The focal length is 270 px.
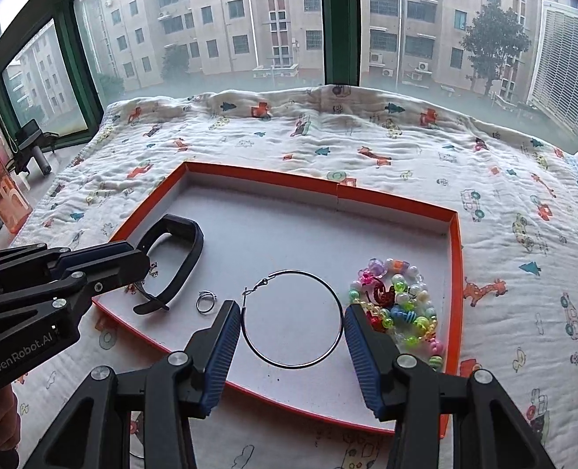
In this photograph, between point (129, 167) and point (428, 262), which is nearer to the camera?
point (428, 262)

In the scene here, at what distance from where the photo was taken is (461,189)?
0.893 feet

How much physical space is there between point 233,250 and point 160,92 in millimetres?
463

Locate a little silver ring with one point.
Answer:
(206, 301)

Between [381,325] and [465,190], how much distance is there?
0.21 meters

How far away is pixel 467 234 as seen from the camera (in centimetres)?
22.9

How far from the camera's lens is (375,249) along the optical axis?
0.23 meters

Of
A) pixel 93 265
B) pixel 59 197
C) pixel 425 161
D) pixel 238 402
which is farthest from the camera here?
pixel 59 197

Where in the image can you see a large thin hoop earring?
[300, 276]

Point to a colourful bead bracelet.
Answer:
[403,301]

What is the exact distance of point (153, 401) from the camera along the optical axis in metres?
0.06

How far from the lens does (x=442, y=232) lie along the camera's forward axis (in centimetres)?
22.5

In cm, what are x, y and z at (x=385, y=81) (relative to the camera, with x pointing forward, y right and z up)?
(37.7, 16.1, 25.6)

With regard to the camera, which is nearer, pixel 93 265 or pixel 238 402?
pixel 93 265

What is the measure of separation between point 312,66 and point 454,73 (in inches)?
9.59

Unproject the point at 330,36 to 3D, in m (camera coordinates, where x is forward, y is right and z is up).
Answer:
(0.331, 0.063, 0.304)

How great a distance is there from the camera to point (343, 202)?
25.4cm

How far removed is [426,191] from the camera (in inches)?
10.72

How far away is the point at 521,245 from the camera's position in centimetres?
20.9

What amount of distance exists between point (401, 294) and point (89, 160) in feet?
1.83
